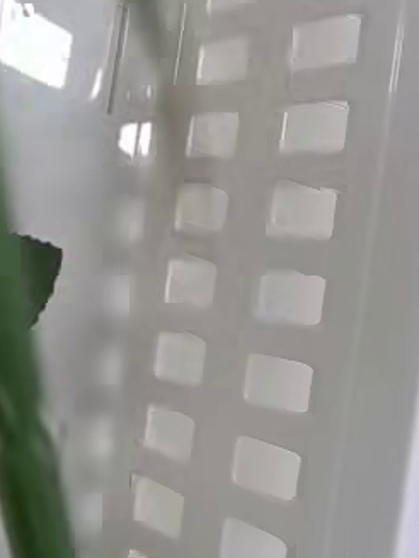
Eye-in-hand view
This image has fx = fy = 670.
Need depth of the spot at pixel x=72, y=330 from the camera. 0.221 m
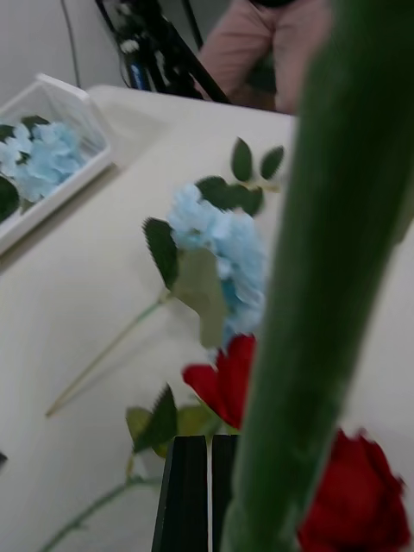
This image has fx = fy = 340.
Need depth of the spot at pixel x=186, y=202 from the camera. 0.325 m
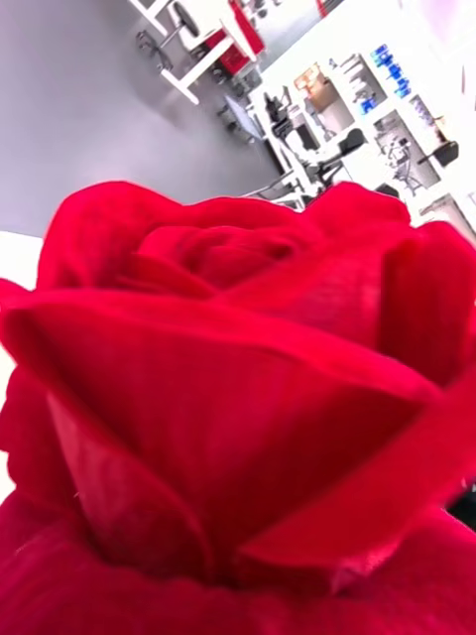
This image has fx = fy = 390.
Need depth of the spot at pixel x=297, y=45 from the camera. 5.368 m
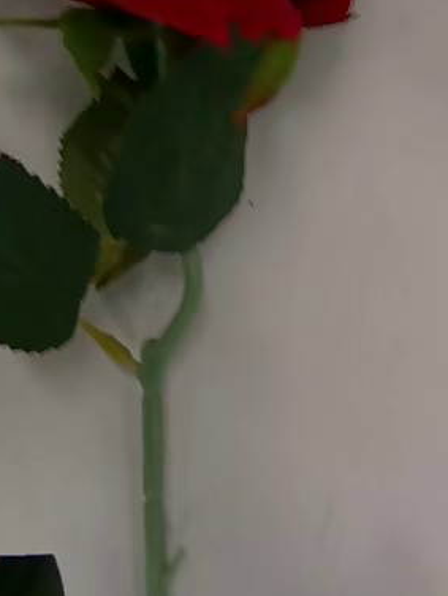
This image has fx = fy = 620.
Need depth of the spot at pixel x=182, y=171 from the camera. 0.123 m
